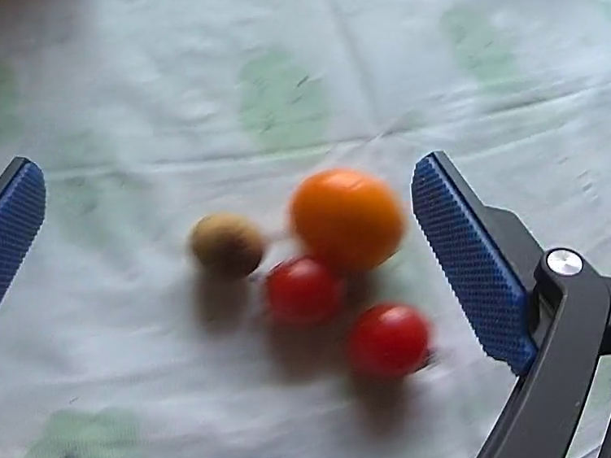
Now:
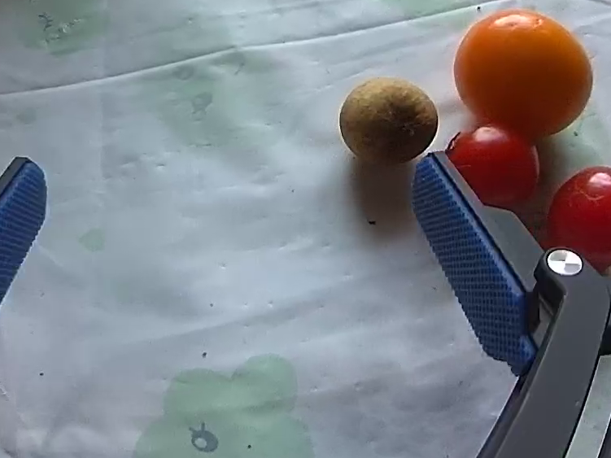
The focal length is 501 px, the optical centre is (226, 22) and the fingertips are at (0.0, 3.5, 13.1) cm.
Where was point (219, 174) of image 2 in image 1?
[97, 268]
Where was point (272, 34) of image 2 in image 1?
[151, 156]
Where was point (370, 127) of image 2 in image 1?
[208, 252]
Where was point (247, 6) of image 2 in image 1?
[134, 128]
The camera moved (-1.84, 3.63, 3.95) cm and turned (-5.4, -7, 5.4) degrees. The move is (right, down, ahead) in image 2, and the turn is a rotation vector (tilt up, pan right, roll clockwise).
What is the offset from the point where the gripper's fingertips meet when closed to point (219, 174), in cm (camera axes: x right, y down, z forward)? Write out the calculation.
In image 1: (97, 268)
Lens distortion: too large to triangulate
Estimated depth ≈ 14.8 cm
Right of the camera = (x − centre x) × depth ÷ focal length = (219 − 226) × 14.8 ÷ 501 = -0.2 cm
Down from the camera = (y − centre y) × depth ÷ focal length = (174 − 22) × 14.8 ÷ 501 = 4.5 cm
From the fingertips = (right, down, depth) − fingertips = (-0.2, 4.5, 14.8) − (0.0, 3.5, 13.1) = (-0.2, 1.0, 1.7) cm
Between the fingers? maybe
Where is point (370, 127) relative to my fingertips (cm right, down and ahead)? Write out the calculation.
In image 1: (208, 252)
Lens distortion: too large to triangulate
Estimated depth ≈ 13.0 cm
Right of the camera ≈ 3.9 cm
Down from the camera ≈ 2.8 cm
From the fingertips = (right, down, depth) − fingertips = (3.9, 2.8, 13.0) − (0.0, 3.5, 13.1) = (3.9, -0.7, -0.1) cm
Between the fingers? maybe
